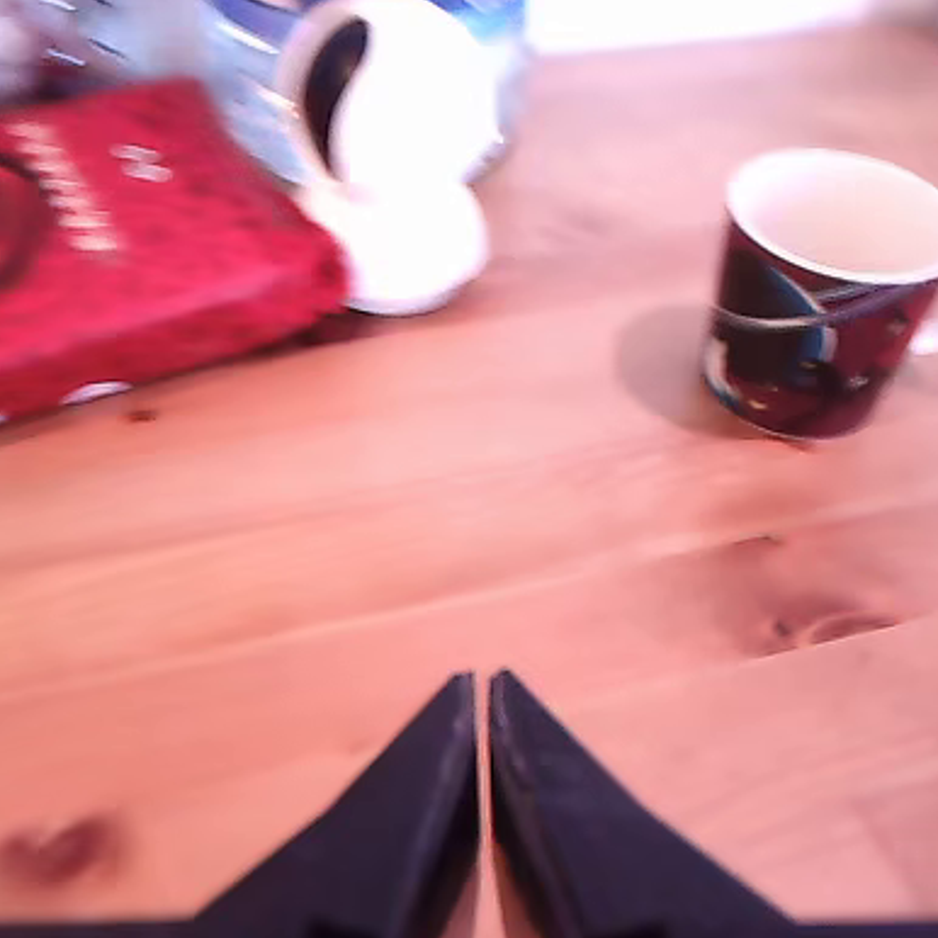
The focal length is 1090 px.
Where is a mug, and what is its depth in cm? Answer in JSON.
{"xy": [827, 290], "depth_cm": 36.5}
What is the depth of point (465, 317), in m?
0.460
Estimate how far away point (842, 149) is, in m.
0.572
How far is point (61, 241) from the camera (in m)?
0.403
